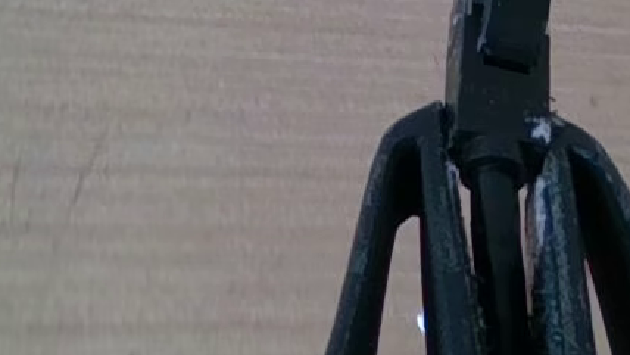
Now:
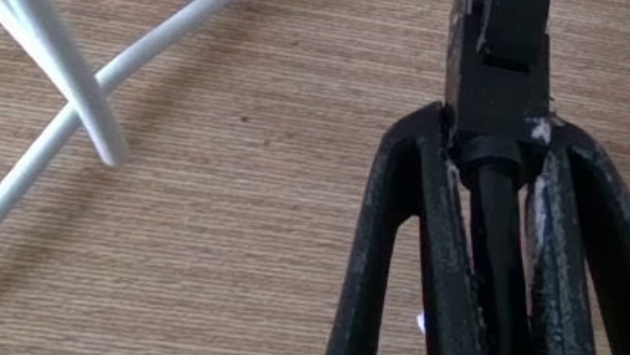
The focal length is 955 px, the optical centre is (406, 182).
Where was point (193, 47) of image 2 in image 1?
out of view
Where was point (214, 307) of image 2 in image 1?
out of view
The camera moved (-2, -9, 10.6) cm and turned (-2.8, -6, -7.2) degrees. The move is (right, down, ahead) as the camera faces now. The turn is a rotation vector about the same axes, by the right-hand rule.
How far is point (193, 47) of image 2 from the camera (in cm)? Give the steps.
Match in image 1: out of view, so can't triangulate
Estimated depth: about 13.4 cm
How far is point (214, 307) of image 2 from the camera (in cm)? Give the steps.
Match in image 1: out of view, so can't triangulate
Estimated depth: about 12.4 cm
